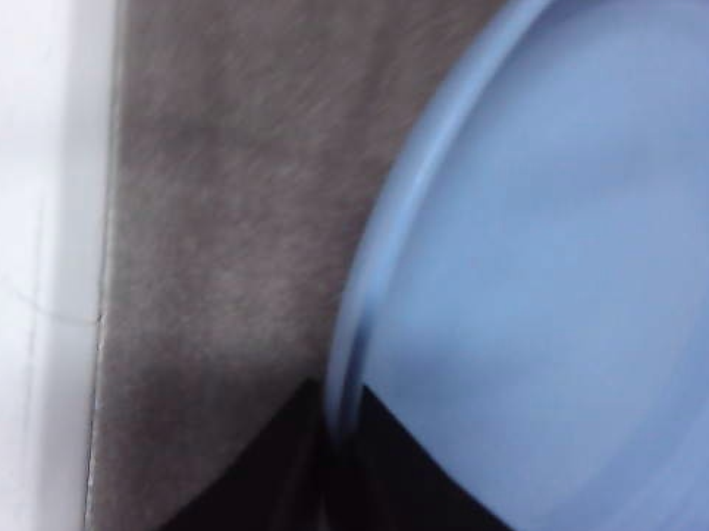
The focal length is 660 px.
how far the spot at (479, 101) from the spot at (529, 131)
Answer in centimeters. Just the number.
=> 1.8
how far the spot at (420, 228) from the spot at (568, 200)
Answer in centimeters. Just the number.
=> 4.3
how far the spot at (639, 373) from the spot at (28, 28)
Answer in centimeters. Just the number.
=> 18.6
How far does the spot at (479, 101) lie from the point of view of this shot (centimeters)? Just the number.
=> 12.9
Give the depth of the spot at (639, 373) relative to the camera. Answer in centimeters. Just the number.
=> 18.2
